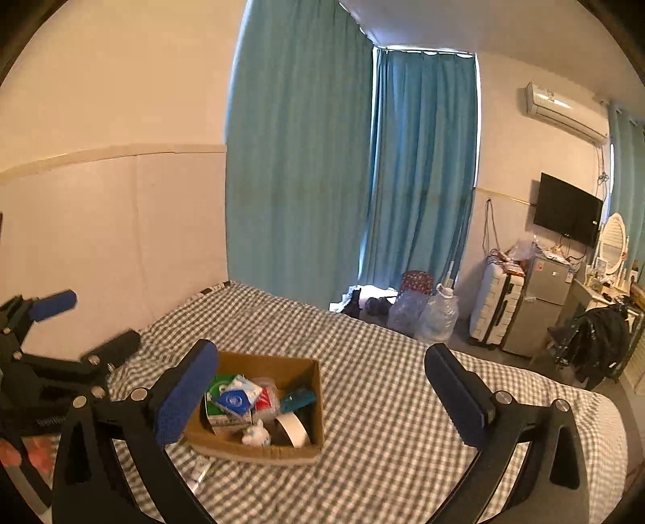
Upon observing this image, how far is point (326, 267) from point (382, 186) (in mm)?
968

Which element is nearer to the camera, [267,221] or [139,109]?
[139,109]

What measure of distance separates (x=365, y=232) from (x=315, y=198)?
959 millimetres

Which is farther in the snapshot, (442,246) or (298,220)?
(442,246)

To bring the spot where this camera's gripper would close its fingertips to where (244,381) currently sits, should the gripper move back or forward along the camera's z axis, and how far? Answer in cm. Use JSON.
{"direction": "forward", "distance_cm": 24.7}

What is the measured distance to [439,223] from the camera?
6.604ft

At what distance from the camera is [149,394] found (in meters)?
0.06

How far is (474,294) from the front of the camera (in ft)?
6.23

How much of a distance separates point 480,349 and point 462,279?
0.64 m

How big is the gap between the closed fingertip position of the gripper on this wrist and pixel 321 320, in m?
0.59

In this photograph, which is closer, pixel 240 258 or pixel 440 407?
pixel 440 407

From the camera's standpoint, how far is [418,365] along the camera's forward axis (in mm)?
528

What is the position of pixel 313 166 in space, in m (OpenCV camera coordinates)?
(-0.052, -0.578, 1.284)

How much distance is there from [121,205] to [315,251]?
3.851ft

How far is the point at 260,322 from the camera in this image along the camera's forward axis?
686 mm

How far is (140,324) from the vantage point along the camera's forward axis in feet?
1.85

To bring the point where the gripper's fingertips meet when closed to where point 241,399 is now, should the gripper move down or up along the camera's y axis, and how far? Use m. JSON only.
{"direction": "down", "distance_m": 0.168}

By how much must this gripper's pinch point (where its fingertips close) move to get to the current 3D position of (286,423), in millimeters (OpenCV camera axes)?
(-60, 207, 213)

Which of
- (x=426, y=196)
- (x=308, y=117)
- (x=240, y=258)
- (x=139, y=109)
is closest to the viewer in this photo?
(x=139, y=109)

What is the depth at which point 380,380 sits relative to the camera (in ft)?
1.64

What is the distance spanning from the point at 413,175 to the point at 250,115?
5.287 feet

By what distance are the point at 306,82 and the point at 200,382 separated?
1373mm

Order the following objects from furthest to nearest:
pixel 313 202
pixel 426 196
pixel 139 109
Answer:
pixel 426 196 → pixel 313 202 → pixel 139 109

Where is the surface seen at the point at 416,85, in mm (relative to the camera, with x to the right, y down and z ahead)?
(843, -1679, 1659)

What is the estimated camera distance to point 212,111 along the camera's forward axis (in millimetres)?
620

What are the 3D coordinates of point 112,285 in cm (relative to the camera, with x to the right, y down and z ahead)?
(-54.6, 3.7, 47.2)

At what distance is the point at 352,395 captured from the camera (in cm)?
47.2
